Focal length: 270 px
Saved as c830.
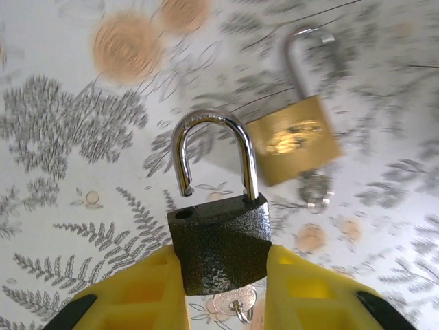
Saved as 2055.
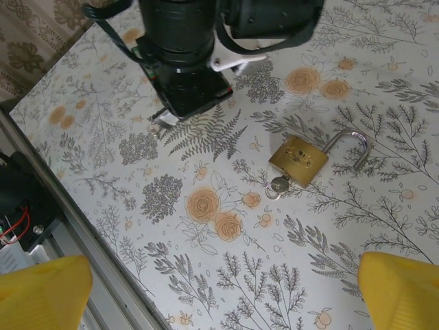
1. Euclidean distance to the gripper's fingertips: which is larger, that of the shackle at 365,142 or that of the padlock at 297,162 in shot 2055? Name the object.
shackle
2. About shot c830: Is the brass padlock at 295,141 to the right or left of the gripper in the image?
right
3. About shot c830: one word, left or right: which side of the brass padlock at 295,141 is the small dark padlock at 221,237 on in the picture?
left
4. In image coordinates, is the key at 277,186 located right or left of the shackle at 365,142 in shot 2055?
left
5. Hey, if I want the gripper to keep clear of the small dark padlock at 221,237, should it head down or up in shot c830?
down
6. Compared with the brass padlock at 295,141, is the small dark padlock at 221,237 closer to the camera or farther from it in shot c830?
closer
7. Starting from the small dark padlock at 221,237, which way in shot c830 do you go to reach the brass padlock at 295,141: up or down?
up
